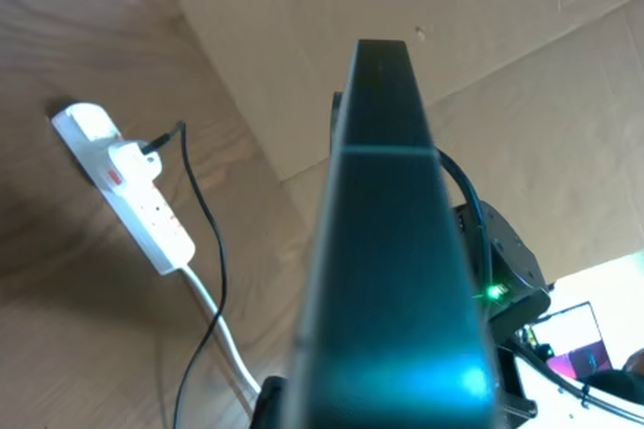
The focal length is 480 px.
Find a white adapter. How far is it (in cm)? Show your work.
Pixel: (121, 170)
Edges: (79, 104), (191, 259)
Apparent size = √((191 - 79)² + (259 - 104)²) = 191 px
Actual size ≈ 20.4 cm
Depth = focal length · actual size / apparent size = 480 · 20.4 / 191 = 51.3 cm
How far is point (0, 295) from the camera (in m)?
0.388
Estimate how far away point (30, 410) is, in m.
0.377
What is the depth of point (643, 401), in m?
0.399
